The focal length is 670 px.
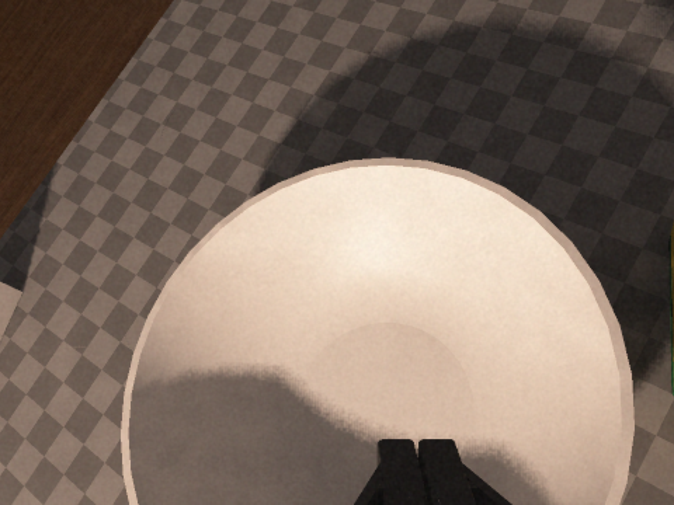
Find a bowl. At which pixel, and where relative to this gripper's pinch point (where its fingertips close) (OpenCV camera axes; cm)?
(378, 347), offset (0.0, -0.9, 11.4)

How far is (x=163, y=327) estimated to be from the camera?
23.7cm

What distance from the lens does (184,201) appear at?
311 millimetres

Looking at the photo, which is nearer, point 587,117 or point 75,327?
point 587,117

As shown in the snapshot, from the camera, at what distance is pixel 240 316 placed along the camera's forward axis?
0.830ft

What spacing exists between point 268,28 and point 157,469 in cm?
22.2

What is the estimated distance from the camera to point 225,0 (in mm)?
358

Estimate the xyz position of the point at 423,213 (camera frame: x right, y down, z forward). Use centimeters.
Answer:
(3.0, -1.4, 23.6)

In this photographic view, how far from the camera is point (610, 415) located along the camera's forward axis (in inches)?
7.13

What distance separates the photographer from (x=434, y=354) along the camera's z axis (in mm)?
240

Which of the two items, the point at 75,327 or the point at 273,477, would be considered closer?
the point at 273,477

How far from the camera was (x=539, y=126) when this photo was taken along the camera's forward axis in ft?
0.876

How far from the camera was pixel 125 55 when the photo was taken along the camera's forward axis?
149.5cm

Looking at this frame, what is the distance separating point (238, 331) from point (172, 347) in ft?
0.086

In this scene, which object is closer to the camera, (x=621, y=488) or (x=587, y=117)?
(x=621, y=488)

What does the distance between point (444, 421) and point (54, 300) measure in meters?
0.194

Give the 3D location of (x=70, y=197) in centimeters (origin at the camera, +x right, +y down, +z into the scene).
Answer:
(-13.7, -2.8, 33.7)

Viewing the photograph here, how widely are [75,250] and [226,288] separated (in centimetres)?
11.3
